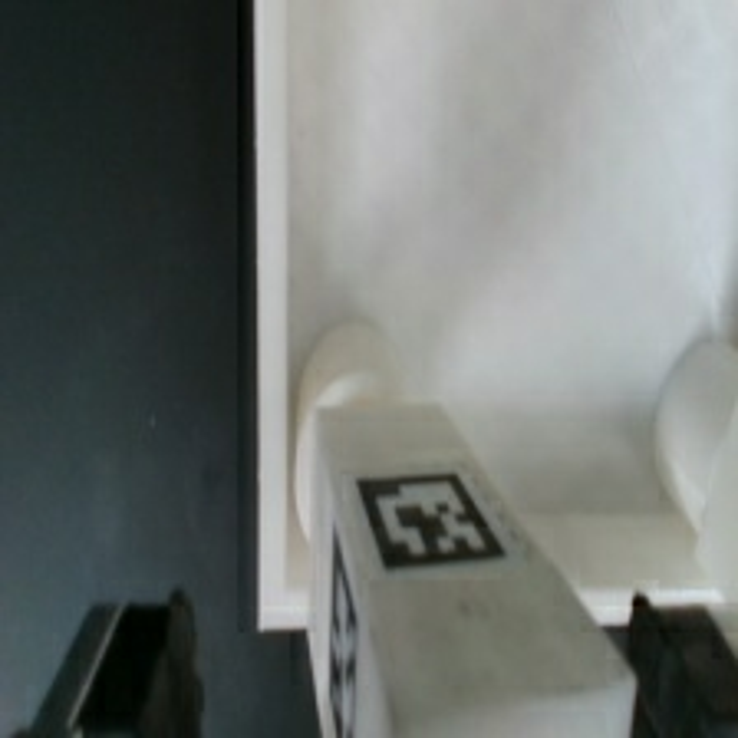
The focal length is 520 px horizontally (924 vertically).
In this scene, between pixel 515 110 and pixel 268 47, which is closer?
pixel 268 47

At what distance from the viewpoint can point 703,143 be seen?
154mm

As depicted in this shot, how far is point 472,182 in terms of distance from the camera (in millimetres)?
149

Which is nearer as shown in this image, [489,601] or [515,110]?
[489,601]

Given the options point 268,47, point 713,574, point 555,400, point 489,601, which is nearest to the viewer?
point 489,601

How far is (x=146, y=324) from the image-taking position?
0.151m

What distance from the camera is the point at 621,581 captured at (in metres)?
0.150

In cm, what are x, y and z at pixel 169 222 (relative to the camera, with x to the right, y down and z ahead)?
(-5.7, -2.2, 14.6)

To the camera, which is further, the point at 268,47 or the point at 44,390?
the point at 44,390

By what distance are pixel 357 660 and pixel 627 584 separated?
4.26 inches

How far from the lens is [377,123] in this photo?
143 millimetres

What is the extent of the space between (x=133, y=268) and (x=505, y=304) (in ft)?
0.356

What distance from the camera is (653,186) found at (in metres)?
0.155

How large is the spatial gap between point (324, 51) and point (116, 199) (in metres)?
0.062

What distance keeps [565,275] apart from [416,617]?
0.110 meters

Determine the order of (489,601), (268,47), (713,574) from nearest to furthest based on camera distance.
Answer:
(489,601), (268,47), (713,574)

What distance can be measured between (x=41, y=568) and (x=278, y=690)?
78mm

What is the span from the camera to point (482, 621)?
0.067 meters

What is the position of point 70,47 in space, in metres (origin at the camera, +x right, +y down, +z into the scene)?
(-0.079, -0.046, 0.135)

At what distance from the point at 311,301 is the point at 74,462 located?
7.7 cm

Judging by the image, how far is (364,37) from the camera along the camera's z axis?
0.138 meters

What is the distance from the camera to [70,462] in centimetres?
15.7

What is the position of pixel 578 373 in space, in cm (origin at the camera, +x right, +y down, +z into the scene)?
(6.4, 0.2, 16.4)
